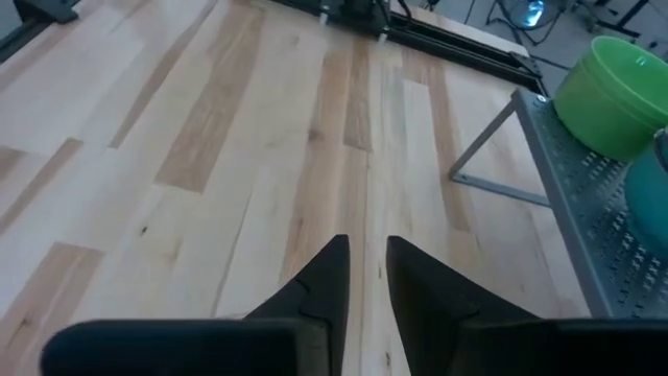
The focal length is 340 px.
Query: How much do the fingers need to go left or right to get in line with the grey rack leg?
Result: Right by 0.189 metres
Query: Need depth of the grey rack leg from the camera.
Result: About 0.443 metres
